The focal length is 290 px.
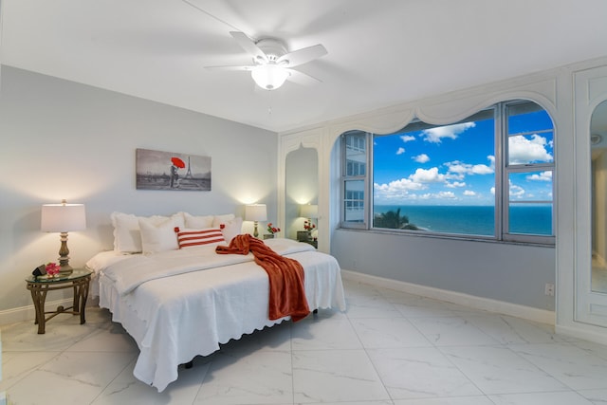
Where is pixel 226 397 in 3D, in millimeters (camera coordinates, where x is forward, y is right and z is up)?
(1856, -498, -1259)

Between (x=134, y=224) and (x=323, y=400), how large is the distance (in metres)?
2.73

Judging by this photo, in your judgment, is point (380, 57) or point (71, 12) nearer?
point (71, 12)

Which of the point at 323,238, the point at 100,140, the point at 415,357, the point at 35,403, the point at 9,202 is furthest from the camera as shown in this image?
the point at 323,238

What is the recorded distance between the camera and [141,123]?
363 cm

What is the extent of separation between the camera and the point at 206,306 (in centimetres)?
208

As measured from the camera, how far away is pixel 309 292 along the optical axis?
9.45ft

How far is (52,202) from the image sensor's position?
3.02 metres

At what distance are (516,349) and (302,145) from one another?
3.87 meters

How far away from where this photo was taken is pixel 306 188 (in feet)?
16.8

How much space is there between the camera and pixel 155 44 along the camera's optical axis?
95.5 inches

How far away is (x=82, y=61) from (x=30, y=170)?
1222 millimetres

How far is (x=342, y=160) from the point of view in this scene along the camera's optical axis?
15.7ft

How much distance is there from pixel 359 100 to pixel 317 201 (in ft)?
6.03

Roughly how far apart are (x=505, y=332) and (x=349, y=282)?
2040 mm

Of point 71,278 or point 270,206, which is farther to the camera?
point 270,206

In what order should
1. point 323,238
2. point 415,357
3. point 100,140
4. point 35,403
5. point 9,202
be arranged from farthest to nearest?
point 323,238
point 100,140
point 9,202
point 415,357
point 35,403

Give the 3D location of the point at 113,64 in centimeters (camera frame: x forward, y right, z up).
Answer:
(277, -183, 133)

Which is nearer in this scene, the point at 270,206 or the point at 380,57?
the point at 380,57

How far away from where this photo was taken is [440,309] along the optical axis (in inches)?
129

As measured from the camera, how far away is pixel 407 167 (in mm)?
4316

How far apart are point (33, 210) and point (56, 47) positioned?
1.59m

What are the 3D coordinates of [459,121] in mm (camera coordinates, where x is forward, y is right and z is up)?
(3715, 2011, 1039)
